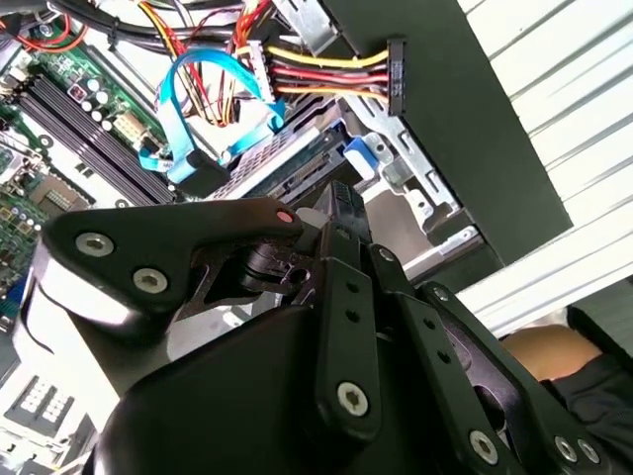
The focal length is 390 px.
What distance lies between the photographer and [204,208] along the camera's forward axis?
9.9cm

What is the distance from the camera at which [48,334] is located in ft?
0.239

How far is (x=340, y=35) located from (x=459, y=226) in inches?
3.87

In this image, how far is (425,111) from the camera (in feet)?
0.490

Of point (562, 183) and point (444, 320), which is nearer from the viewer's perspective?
point (444, 320)

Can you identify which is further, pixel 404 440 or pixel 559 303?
pixel 559 303

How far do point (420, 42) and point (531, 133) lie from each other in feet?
0.814

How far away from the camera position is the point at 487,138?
15.5 cm

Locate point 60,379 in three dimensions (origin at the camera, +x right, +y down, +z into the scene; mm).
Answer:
(-50, 28, 76)

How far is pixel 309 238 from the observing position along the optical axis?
0.122 metres

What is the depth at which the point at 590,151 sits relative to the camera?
342 millimetres

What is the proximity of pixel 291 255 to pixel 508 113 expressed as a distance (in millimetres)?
104

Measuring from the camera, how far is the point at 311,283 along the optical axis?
0.100m

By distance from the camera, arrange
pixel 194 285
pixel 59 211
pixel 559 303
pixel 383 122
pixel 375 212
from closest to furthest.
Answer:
pixel 194 285 < pixel 383 122 < pixel 375 212 < pixel 59 211 < pixel 559 303

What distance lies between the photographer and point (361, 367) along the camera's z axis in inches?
2.82

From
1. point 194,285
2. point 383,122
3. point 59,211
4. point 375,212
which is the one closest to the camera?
point 194,285

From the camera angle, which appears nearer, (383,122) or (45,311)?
(45,311)

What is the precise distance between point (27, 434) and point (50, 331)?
0.371 m

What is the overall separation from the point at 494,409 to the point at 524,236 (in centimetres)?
10.5

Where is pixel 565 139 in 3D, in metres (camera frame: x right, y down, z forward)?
(0.217, -0.084, 0.336)

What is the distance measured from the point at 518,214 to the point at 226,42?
186 mm

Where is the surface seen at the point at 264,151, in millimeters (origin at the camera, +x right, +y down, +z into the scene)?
(-29, -48, 225)

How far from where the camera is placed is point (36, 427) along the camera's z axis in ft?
1.130
